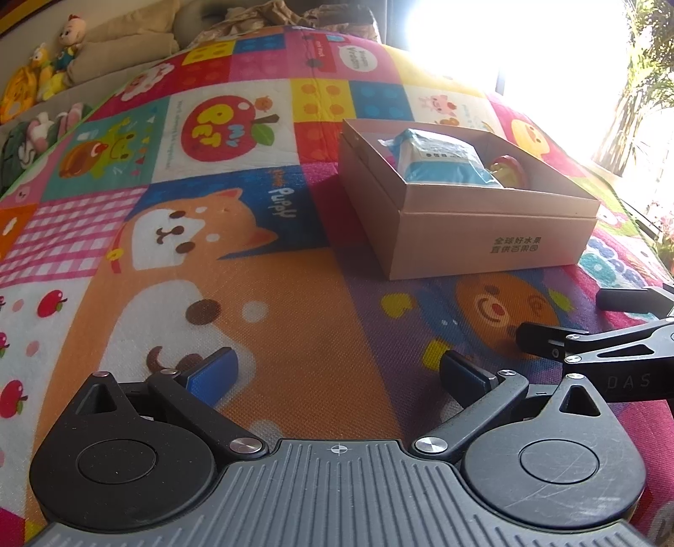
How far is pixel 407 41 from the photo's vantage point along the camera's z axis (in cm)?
78.6

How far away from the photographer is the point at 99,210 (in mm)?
290

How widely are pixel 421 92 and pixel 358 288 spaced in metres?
0.465

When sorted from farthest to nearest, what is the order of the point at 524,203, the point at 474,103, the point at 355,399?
the point at 474,103 → the point at 524,203 → the point at 355,399

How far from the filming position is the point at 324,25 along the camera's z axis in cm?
60.6

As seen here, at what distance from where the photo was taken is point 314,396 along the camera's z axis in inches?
5.62

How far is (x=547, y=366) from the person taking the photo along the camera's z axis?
0.155 meters

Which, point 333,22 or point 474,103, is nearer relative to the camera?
point 474,103

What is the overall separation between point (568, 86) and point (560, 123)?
0.928ft

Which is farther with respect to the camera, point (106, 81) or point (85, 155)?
point (106, 81)

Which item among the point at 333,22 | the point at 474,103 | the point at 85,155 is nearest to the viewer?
the point at 85,155

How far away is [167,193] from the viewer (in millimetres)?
319

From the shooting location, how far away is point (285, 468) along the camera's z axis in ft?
0.176

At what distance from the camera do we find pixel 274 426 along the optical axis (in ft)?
0.424

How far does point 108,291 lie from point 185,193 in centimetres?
16.6

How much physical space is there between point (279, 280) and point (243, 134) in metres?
0.296

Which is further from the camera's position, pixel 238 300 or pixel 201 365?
pixel 238 300

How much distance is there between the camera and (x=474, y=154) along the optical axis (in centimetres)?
23.6

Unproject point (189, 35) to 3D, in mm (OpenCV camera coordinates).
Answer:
(-551, -895, 805)

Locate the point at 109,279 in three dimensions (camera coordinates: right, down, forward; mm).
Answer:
(-179, 1, 200)

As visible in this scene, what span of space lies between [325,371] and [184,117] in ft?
1.445

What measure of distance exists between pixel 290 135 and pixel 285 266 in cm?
27.7

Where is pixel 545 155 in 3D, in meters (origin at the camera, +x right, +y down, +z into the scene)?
(0.435, -0.257, 0.521)
